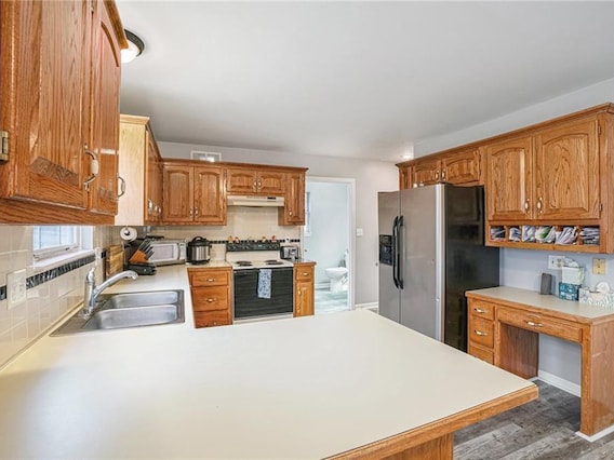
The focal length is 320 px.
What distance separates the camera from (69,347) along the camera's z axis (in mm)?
1227

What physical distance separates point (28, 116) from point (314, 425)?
2.65 feet

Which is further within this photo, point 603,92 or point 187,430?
point 603,92

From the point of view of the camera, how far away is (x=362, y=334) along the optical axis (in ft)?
4.51

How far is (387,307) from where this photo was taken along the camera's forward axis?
3.72 metres

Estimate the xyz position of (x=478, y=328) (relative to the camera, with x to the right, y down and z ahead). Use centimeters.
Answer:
(150, 86, 279)

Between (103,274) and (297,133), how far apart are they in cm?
246

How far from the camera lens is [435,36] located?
6.09ft

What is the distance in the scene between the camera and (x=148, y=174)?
2.45 metres

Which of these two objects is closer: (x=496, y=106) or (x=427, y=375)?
(x=427, y=375)

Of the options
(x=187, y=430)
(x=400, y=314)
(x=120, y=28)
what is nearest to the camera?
(x=187, y=430)

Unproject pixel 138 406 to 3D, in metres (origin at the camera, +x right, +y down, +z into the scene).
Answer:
(-0.42, 0.44, 0.81)

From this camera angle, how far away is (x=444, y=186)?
291 cm

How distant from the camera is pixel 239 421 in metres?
0.75

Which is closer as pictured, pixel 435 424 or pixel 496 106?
pixel 435 424

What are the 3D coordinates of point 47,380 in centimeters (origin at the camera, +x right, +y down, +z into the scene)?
(-77, 45, 96)

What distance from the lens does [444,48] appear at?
1974 mm

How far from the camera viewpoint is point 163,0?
158cm

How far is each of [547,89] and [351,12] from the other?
191 cm

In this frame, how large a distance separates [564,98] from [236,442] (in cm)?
343

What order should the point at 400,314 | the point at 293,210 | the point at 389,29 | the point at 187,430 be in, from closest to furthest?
the point at 187,430, the point at 389,29, the point at 400,314, the point at 293,210

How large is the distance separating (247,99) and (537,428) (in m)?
3.30

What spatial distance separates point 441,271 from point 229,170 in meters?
2.78
